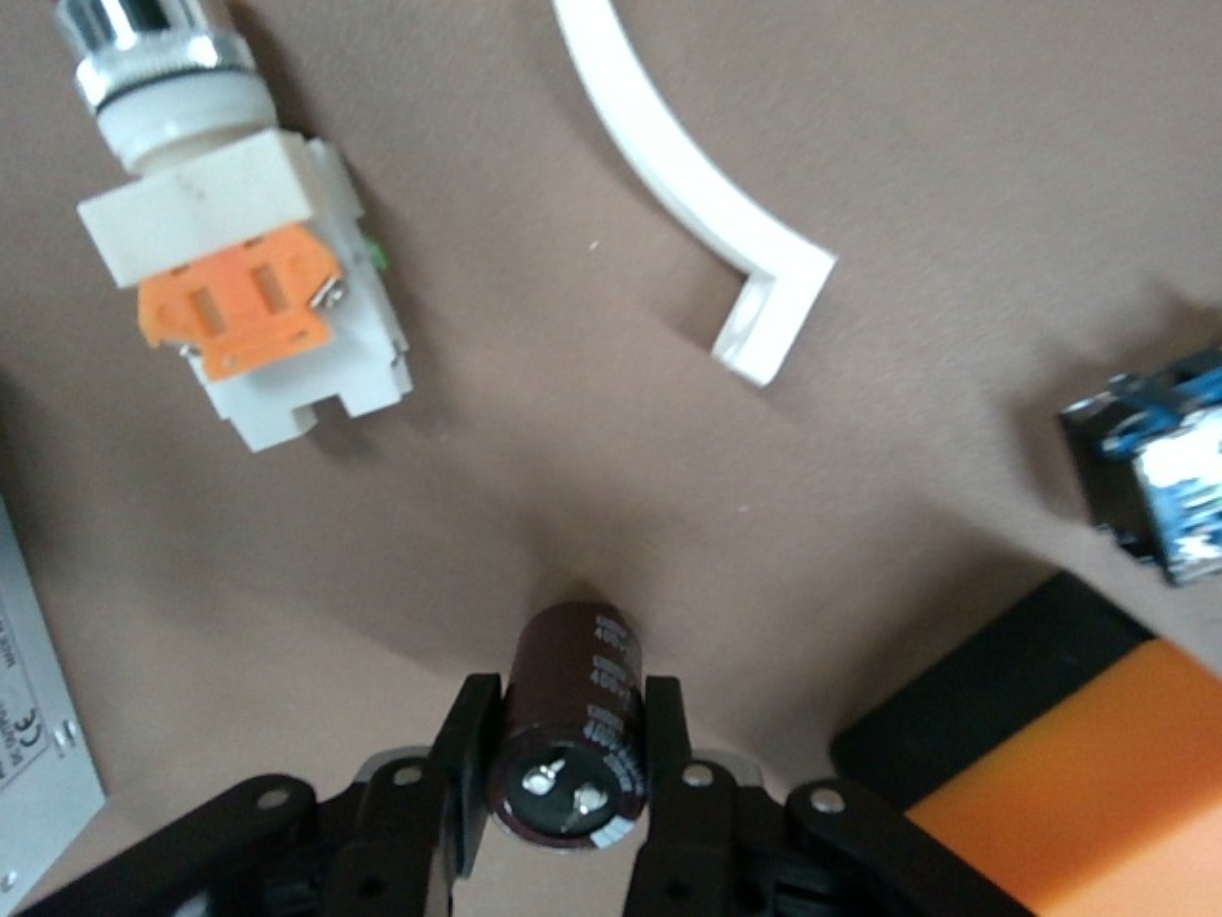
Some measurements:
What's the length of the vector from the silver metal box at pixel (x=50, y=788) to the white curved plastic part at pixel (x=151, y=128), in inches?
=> approx. 6.0 inches
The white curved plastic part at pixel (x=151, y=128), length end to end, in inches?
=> approx. 1.0 inches
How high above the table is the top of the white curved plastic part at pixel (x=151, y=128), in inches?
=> approx. 1.1 inches
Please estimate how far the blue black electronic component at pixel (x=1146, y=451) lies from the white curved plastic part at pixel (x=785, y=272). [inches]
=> approx. 3.2 inches
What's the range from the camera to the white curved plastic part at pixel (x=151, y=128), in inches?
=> approx. 4.6 inches
